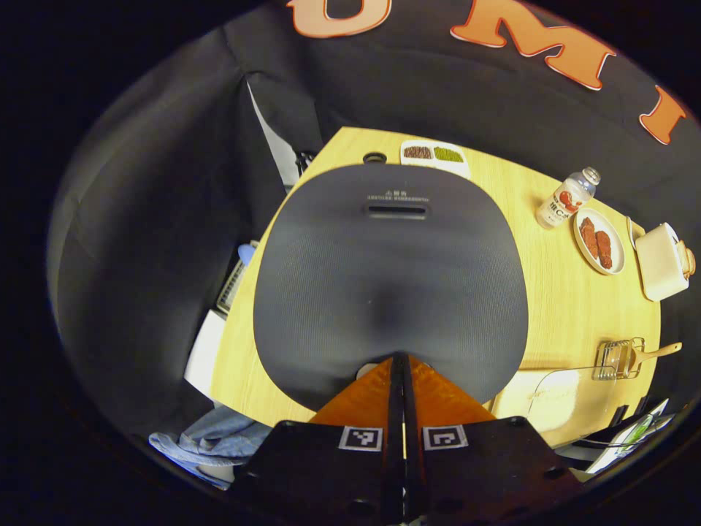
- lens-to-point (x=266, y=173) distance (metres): 1.005
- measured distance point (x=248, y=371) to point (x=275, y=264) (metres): 0.273
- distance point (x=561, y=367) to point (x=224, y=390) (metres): 0.616
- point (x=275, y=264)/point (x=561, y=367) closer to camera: point (x=275, y=264)
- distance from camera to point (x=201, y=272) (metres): 0.836
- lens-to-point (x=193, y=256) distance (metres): 0.752
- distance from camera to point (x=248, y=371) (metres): 0.329
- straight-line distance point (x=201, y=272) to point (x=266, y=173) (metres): 0.586
